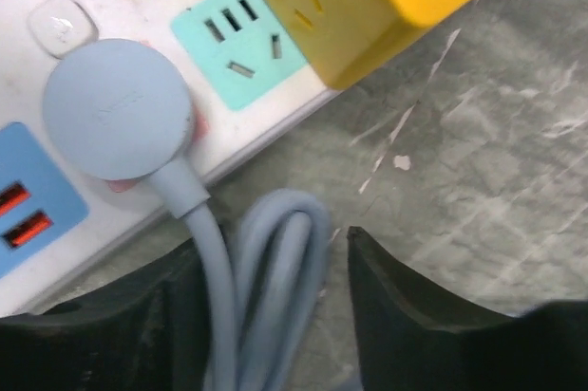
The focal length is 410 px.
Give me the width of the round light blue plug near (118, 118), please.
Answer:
about 3.5 cm
